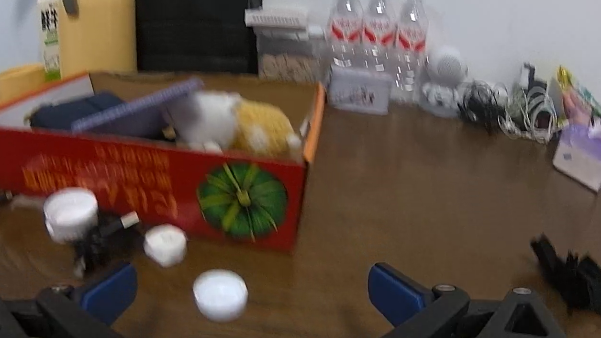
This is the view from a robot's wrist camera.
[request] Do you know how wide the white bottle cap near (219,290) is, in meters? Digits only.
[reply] 0.030
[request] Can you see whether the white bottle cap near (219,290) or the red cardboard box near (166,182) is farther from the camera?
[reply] red cardboard box
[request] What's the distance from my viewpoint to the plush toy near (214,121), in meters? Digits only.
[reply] 0.276
